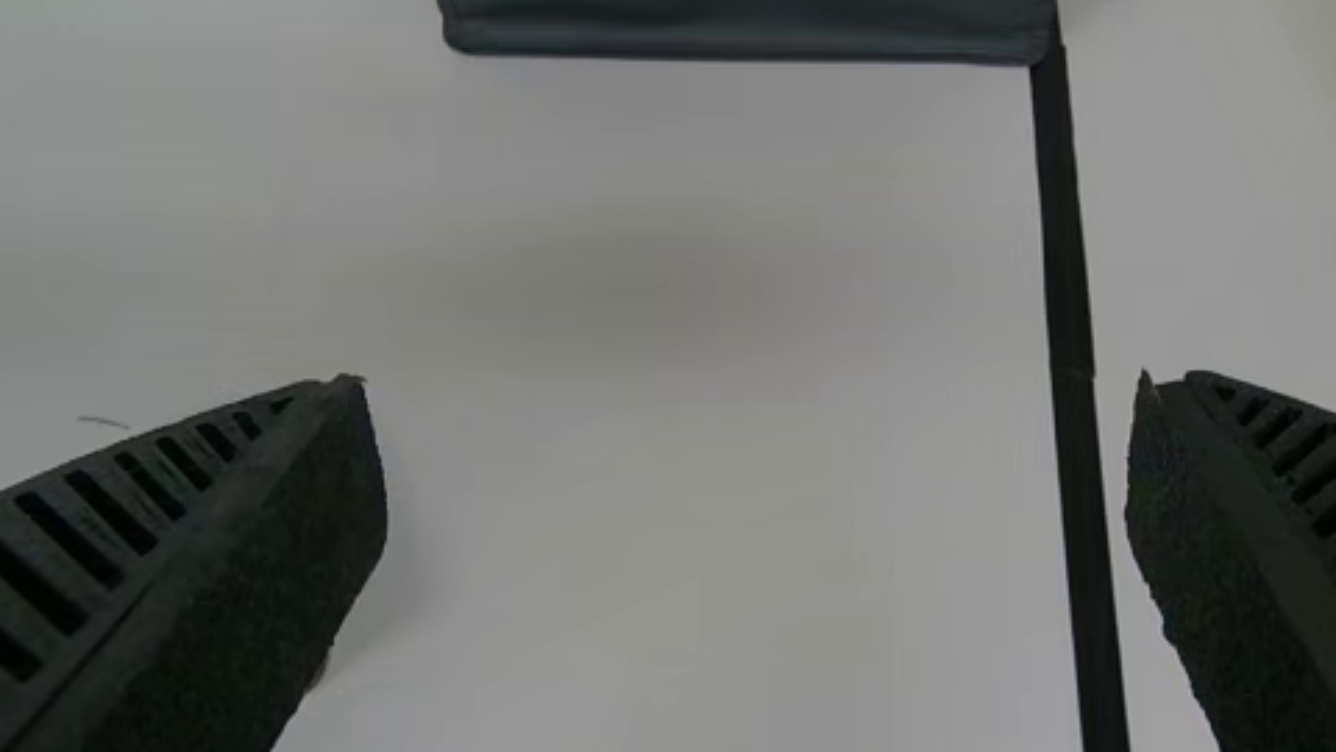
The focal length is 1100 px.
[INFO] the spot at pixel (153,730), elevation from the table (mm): 353
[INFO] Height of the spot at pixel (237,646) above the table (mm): 344
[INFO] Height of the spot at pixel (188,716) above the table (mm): 349
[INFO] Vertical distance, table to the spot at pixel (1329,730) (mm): 357
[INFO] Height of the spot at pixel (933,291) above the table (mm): 0
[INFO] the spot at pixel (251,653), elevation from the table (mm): 341
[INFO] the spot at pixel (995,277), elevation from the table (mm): 0
